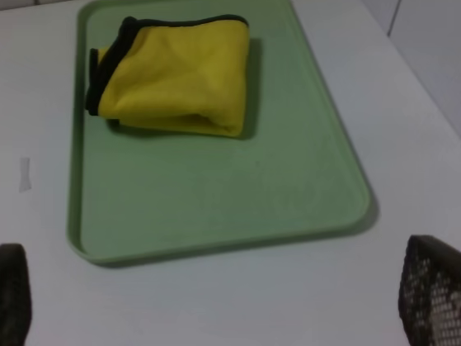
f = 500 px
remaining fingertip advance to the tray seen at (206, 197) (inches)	11.8
